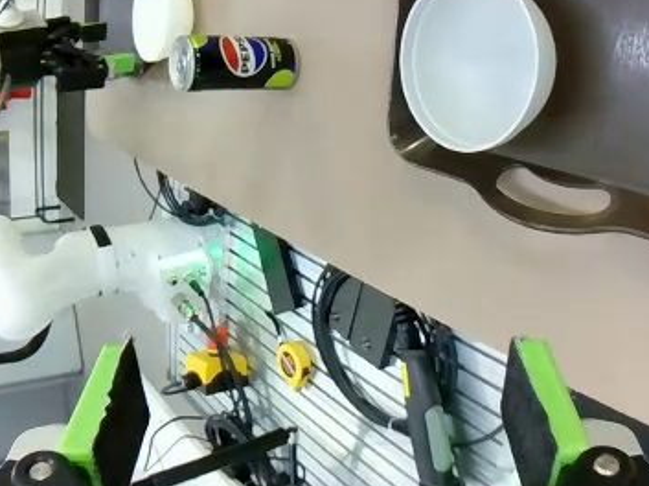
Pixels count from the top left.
> To spot the pale grey bowl near (475, 61) near the end of an edge-to-edge sweep of the photo, should the sweep begin at the left or right edge?
A: left
B: right
A: left
> Which half of the photo, left or right, would you crop off to keep the pale grey bowl near (475, 61)?
A: left
B: right
A: left
